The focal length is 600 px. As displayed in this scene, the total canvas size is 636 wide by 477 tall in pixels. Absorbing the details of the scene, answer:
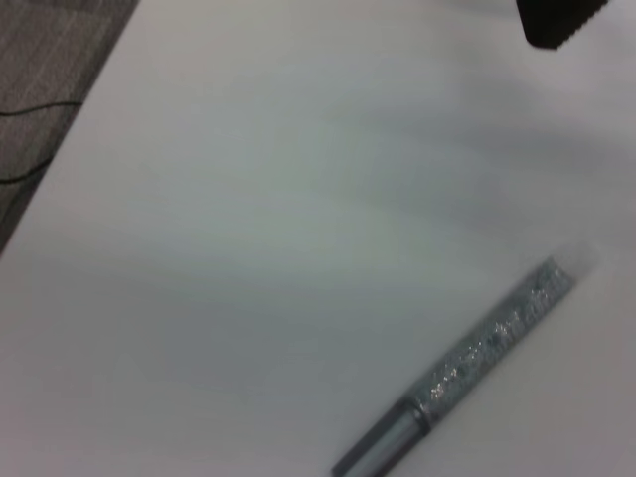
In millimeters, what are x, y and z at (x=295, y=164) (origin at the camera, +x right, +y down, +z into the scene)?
(-12, -31, 249)

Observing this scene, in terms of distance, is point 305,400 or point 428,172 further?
point 428,172

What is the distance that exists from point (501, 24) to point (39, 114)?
1064mm

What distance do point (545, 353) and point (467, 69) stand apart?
13.9 cm

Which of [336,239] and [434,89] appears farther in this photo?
[434,89]

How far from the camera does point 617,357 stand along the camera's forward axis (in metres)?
0.21

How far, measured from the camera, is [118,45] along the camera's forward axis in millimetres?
276

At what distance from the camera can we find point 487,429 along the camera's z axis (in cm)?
19.9

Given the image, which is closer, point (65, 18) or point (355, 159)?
point (355, 159)

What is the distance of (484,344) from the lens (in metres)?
0.20

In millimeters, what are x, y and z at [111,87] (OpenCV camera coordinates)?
(-92, -66, 263)

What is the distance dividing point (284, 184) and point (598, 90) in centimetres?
15.4

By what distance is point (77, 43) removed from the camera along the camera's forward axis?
1.24m

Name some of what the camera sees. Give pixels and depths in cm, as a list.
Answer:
- grey floor (50, 60): 121.7 cm

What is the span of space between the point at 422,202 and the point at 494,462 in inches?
3.94

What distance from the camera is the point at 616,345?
0.22m

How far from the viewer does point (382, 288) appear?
0.727 ft

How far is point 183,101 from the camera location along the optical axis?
0.859 feet
